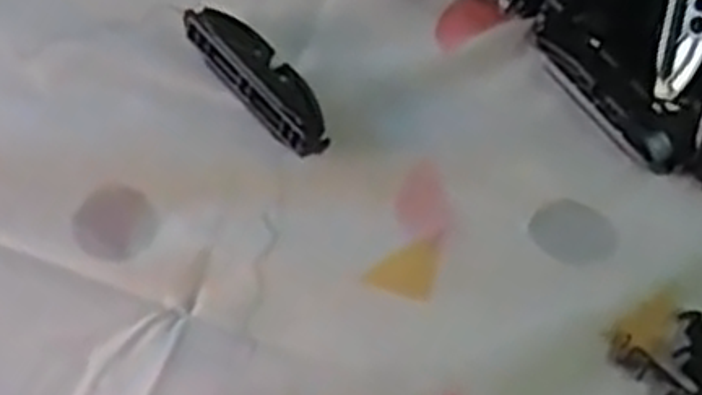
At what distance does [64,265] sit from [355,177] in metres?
0.115

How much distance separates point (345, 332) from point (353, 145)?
0.076 metres

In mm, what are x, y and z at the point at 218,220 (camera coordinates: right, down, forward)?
(-50, 9, 415)

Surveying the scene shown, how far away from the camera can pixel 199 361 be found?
388 mm

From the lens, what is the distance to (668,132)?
437 millimetres

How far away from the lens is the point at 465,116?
446 mm

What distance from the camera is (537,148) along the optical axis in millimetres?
442

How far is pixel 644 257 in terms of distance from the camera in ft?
1.389

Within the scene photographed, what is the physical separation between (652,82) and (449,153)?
8.2cm

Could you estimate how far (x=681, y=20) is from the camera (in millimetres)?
425

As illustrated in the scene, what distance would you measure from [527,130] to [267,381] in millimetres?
148

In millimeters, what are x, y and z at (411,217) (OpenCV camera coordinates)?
(23, 7, 420)

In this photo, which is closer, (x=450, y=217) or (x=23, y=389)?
(x=23, y=389)

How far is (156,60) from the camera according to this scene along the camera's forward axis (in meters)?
0.439

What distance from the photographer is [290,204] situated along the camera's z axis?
1.373 ft

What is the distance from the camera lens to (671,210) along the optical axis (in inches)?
17.10

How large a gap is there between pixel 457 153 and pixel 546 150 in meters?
0.036

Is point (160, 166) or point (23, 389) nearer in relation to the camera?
point (23, 389)

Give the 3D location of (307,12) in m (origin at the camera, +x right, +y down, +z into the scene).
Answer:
(-0.018, -0.078, 0.458)

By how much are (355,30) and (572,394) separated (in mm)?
170

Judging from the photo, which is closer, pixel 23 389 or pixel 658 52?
pixel 23 389
